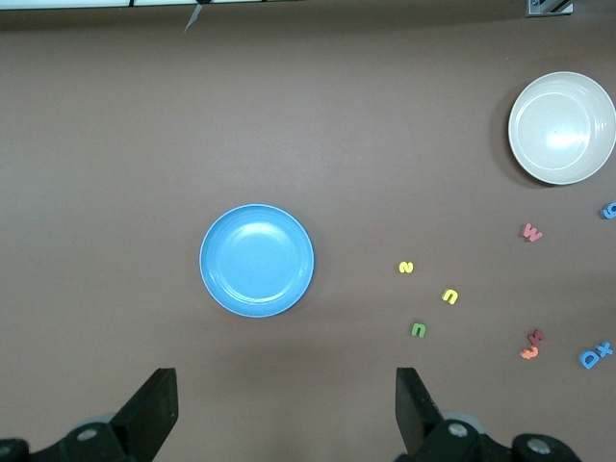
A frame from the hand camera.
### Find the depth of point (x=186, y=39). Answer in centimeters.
64.9

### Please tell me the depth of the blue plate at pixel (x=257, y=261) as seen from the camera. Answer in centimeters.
66.6

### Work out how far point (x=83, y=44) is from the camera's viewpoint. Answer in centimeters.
64.3

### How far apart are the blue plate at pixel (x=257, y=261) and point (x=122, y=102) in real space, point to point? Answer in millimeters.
366

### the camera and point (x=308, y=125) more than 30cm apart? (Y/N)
Y

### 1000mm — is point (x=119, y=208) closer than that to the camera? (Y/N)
Y

